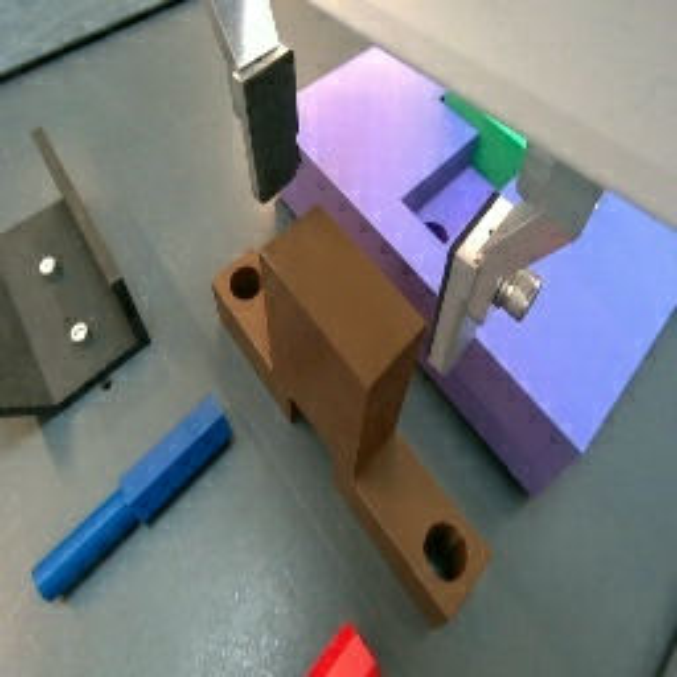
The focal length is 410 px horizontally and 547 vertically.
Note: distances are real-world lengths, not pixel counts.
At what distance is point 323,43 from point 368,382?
0.344m

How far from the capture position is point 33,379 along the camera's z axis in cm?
22.9

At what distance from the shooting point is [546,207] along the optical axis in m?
0.088

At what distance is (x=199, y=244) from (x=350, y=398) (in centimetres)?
18.2

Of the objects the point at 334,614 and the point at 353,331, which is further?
the point at 334,614

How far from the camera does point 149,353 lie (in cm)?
25.2

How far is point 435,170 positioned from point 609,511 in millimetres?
173

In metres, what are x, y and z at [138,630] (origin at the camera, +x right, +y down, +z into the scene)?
(-0.090, 0.103, 0.191)

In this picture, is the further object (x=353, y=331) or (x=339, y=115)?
(x=339, y=115)

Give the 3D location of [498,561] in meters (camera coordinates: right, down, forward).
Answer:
(0.085, 0.086, 0.209)

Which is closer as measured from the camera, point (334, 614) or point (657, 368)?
point (334, 614)

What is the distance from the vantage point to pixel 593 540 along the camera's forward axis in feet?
0.703

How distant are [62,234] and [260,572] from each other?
0.220 metres

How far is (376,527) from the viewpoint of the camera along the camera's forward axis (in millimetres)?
192

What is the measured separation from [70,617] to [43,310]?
0.458 feet

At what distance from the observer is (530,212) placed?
93 mm

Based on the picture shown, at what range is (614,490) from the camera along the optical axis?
22.5 centimetres

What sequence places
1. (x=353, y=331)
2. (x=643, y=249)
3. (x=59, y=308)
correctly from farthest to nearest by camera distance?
(x=59, y=308) → (x=643, y=249) → (x=353, y=331)

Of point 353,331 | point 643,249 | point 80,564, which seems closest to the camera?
point 353,331

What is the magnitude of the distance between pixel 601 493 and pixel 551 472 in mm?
55

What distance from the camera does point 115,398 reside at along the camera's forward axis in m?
0.239

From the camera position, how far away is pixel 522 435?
0.661 feet

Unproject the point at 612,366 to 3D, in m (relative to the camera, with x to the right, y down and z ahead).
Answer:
(0.134, 0.010, 0.195)
